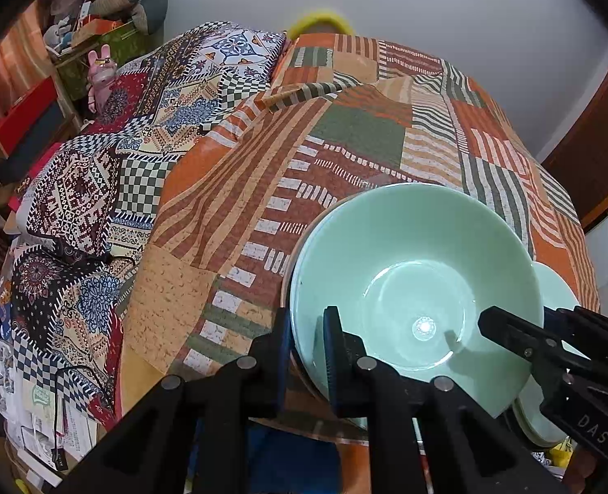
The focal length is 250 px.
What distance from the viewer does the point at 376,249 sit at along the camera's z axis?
0.151 m

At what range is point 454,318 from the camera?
14.2 cm

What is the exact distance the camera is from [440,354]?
0.439 ft

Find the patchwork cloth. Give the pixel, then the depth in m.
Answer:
(350,130), 0.280 m

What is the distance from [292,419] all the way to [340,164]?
23.1cm

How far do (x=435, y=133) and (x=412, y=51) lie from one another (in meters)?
0.487

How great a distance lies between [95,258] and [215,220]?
0.323 m

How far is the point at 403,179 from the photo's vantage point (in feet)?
0.814

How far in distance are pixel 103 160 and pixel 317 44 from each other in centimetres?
57.7

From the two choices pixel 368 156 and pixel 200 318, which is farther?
pixel 368 156

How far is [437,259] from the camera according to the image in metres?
0.157

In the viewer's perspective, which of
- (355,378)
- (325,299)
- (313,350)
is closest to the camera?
(355,378)

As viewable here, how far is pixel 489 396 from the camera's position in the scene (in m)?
0.091

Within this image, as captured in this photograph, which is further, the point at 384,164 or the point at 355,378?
the point at 384,164

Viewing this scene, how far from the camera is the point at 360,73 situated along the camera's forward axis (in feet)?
1.579

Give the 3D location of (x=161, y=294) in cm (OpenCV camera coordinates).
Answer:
(-11.4, 3.8, 17.5)

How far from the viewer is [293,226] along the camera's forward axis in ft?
0.679

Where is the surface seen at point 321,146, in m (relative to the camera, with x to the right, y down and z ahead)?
(0.018, -0.110, 0.258)
